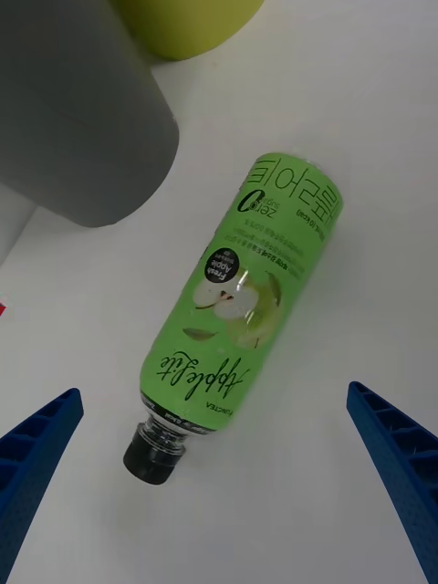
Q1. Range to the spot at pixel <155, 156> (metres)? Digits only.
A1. 0.319

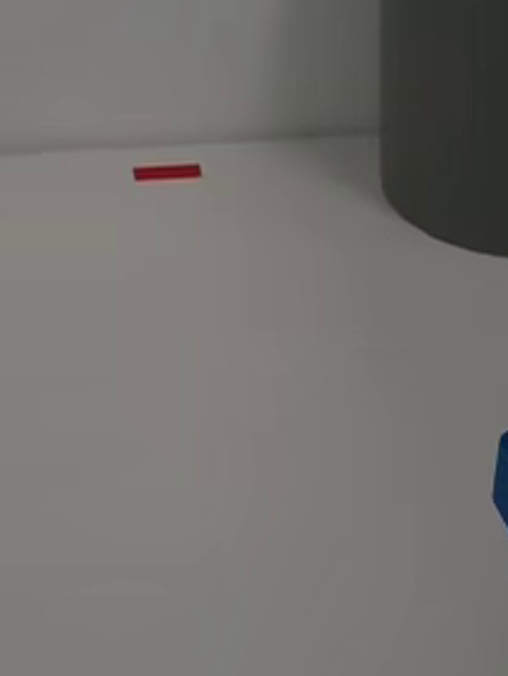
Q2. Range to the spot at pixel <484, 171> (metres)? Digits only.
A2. 0.534

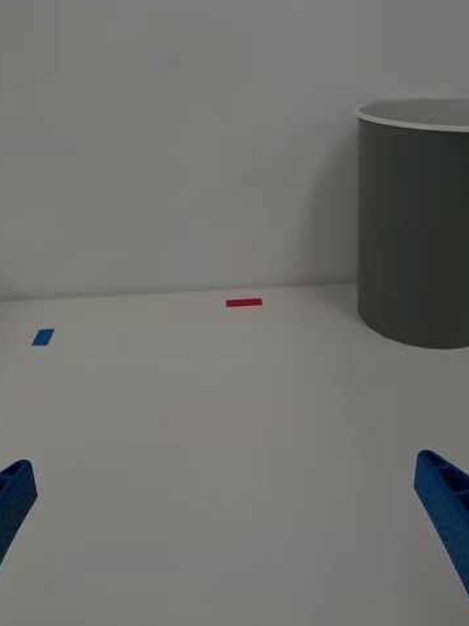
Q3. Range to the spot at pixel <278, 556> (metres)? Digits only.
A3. 0.332

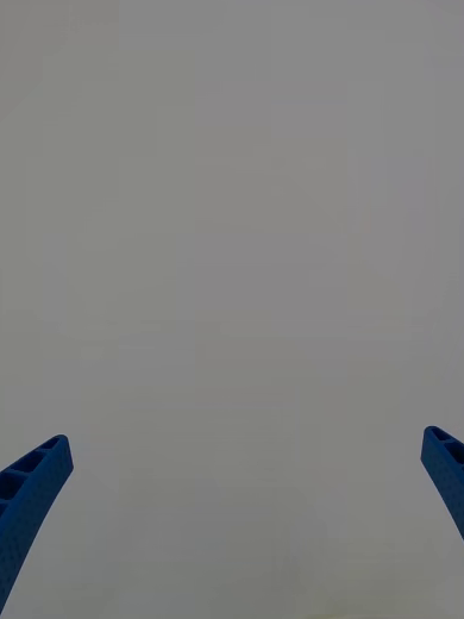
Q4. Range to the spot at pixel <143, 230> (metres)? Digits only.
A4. 0.294

